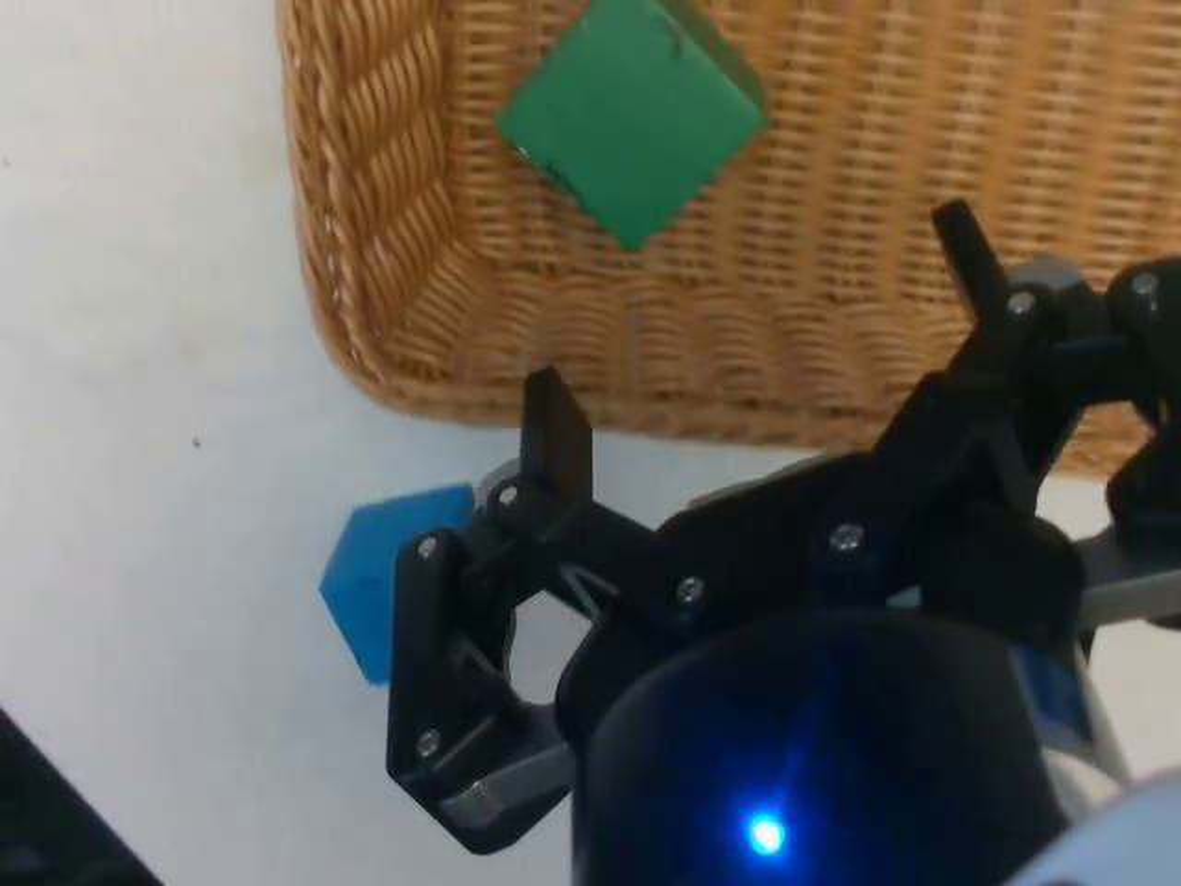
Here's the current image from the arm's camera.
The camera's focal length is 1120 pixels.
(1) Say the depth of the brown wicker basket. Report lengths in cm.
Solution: 35.7 cm.
